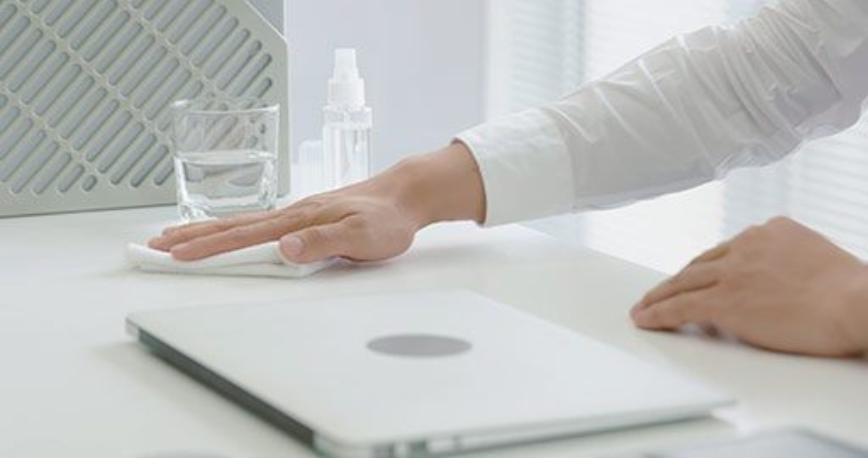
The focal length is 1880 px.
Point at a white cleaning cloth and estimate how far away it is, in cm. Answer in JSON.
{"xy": [226, 262], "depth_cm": 124.1}
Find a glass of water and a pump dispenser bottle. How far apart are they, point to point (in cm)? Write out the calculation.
Glass of water: at (224, 156), depth ≈ 135.8 cm
Pump dispenser bottle: at (346, 124), depth ≈ 148.8 cm
Gap in the image plane ≈ 8.8 cm
Depth gap = 148.8 − 135.8 = 13.0 cm
Total distance = √(gap in the image plane² + depth gap²) = √(8.8² + 13.0²) = 15.7 cm
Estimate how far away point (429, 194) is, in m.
1.318
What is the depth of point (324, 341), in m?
1.027
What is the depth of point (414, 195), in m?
1.315
